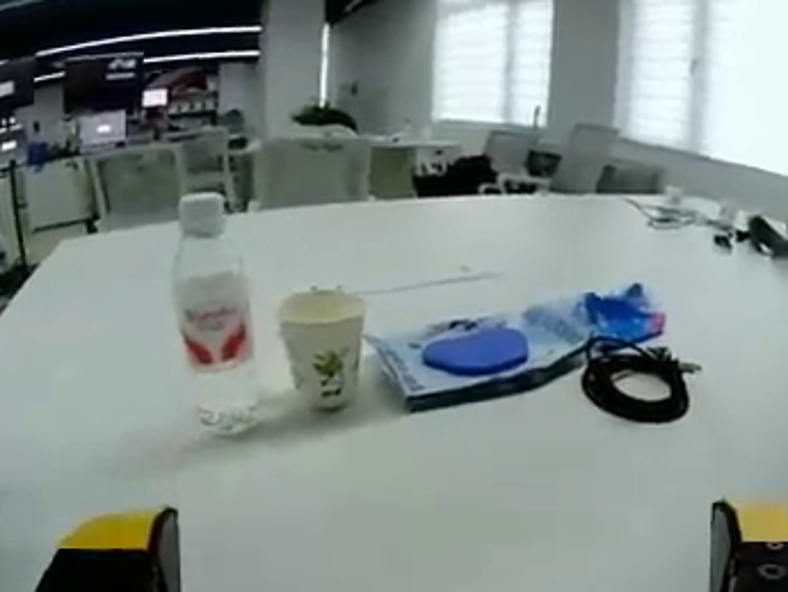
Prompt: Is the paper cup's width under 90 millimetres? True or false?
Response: true

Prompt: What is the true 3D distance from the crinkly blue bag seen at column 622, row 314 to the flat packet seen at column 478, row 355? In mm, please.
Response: 223 millimetres

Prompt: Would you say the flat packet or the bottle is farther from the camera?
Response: the flat packet

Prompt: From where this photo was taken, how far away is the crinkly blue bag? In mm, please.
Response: 565 millimetres

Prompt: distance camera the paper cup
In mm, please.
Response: 356 millimetres

